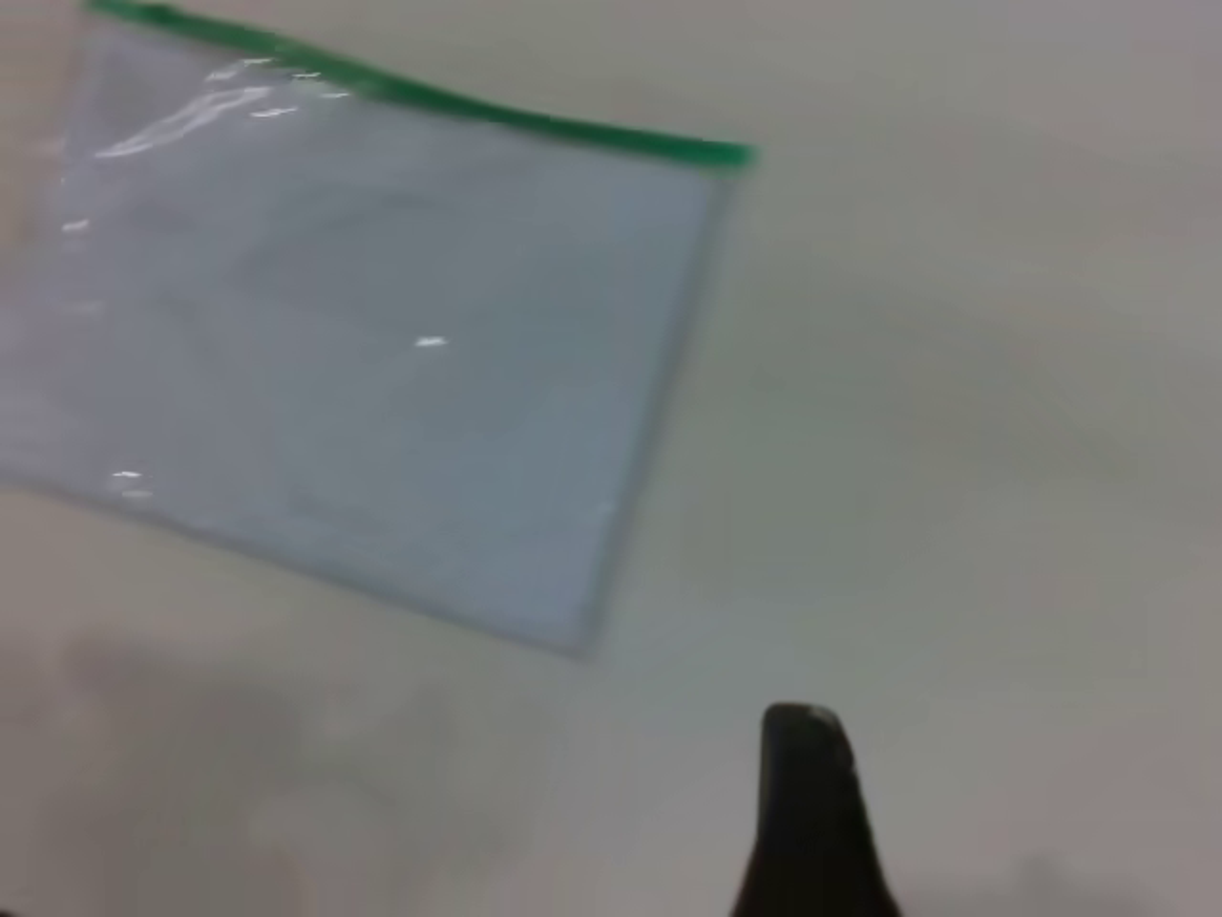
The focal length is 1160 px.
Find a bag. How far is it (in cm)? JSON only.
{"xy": [382, 363], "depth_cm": 50.4}
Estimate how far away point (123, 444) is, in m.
0.510
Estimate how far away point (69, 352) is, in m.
0.529
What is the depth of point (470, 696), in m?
0.451
